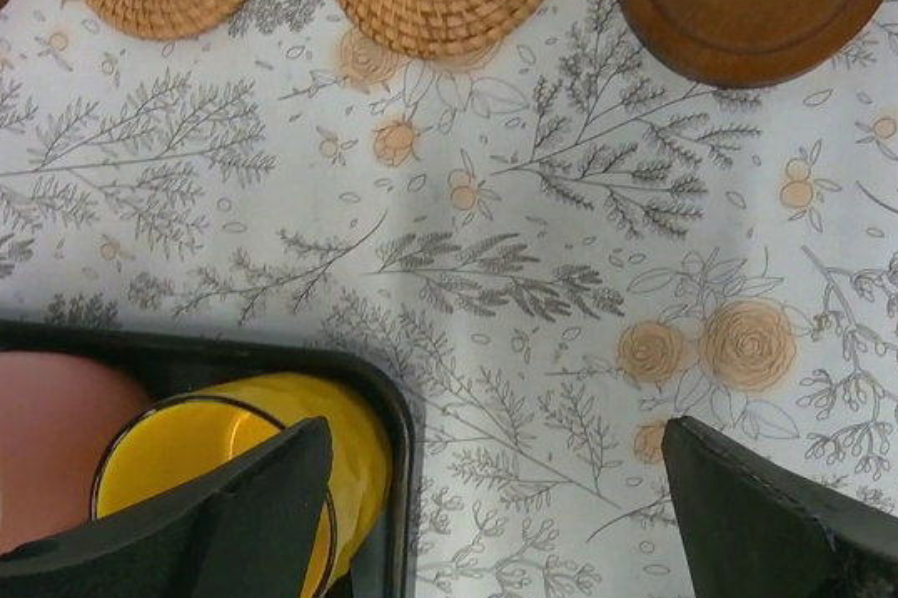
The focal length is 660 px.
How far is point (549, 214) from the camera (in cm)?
27.9
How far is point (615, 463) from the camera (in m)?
0.287
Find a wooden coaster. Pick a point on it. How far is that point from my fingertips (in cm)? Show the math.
Where the fingertips would meet: pixel (496, 430), depth: about 14.9 cm
Wooden coaster: pixel (736, 14), depth: about 25.4 cm
Forward = object depth - fingertip depth = 25.4 - 14.9 = 10.5 cm
Right of the fingertips: about 9.4 cm
Down from the fingertips: about -15.0 cm
Total distance = sqrt(forward^2 + right^2 + down^2) = sqrt(10.5^2 + 9.4^2 + (-15.0)^2) = 20.6 cm
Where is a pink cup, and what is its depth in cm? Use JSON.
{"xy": [44, 415], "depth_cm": 23.3}
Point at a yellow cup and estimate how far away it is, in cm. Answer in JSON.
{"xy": [202, 428], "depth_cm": 23.1}
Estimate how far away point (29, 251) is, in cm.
30.7
